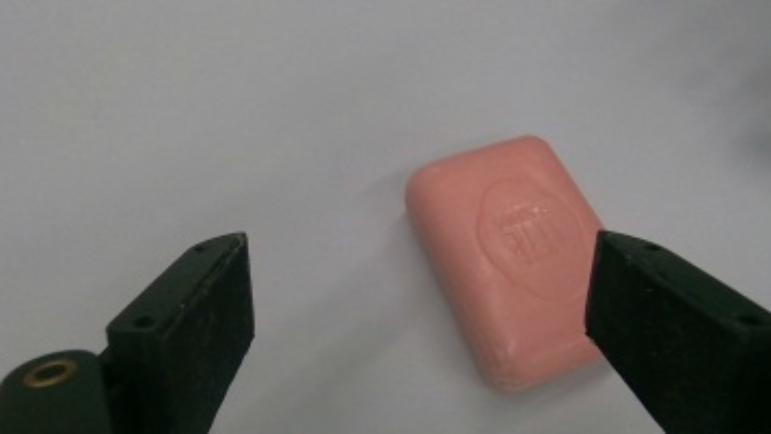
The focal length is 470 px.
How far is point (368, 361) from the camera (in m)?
0.154
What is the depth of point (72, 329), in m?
0.157
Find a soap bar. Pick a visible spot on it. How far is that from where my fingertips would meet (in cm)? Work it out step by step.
Where the fingertips would meet: pixel (411, 264), depth ≈ 11.4 cm
Soap bar: pixel (512, 258), depth ≈ 14.2 cm
Ahead = object depth - fingertip depth = 14.2 - 11.4 = 2.8 cm
Right of the fingertips ≈ 3.3 cm
Down from the fingertips ≈ 0.0 cm
Total distance = √(ahead² + right² + down²) = √(2.8² + 3.3² + 0.0²) = 4.3 cm
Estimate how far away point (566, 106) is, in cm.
20.3
